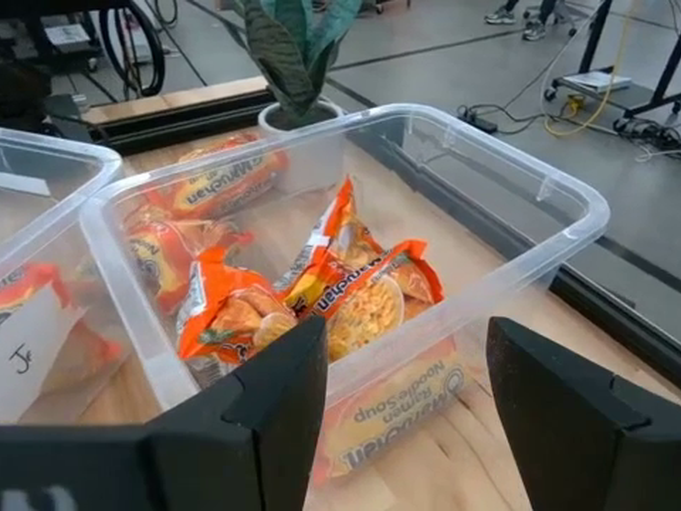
Question: Let me know the depth of the spot at pixel x=653, y=203. Report lengths in meters. No need to be exact.
Answer: 2.25 m

Question: What distance separates the spot at pixel x=92, y=372 from the spot at pixel x=653, y=203? Report lengths in meters. No need to be exact.
Answer: 2.63 m

Question: Determine whether the spot at pixel x=33, y=264 is positioned farther from the camera than the spot at pixel x=596, y=480.
Answer: yes

Question: Need to know if the spot at pixel x=92, y=372 is further from the camera than the spot at pixel x=582, y=237.
Answer: yes

Question: Who's farther from the camera here, the spot at pixel x=136, y=383 or the spot at pixel x=542, y=486?
Answer: the spot at pixel x=136, y=383

